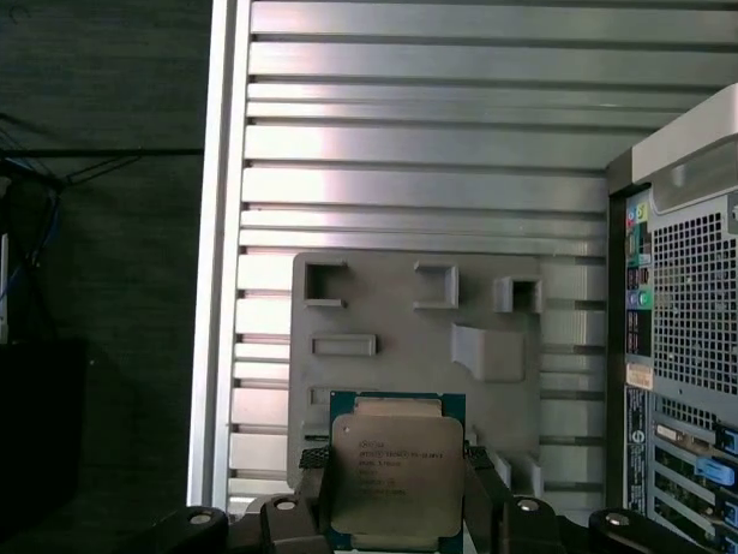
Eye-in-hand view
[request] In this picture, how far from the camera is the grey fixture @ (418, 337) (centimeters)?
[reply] ~41.7 cm
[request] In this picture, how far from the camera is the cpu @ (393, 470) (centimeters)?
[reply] ~15.2 cm
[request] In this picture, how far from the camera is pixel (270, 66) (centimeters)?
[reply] ~44.4 cm
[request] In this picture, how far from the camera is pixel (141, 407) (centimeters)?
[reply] ~125.7 cm
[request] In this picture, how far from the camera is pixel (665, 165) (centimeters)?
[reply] ~32.9 cm
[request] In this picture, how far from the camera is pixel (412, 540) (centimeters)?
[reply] ~15.2 cm
